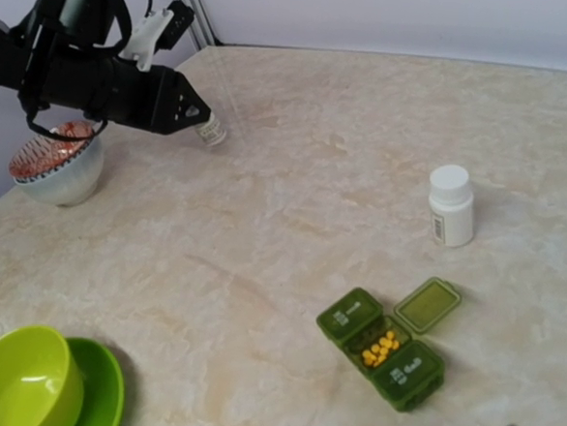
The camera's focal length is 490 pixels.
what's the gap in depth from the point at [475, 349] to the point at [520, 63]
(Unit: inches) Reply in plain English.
Just about 10.9 in.

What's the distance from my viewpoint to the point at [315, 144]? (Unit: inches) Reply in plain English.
Maybe 21.2 in.

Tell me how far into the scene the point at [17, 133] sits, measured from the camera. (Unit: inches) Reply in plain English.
It's 28.5 in away.

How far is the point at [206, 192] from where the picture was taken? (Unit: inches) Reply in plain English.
Estimated at 20.9 in.

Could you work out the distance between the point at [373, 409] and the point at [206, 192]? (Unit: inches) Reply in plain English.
Looks like 12.2 in.

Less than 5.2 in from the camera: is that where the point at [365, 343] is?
no

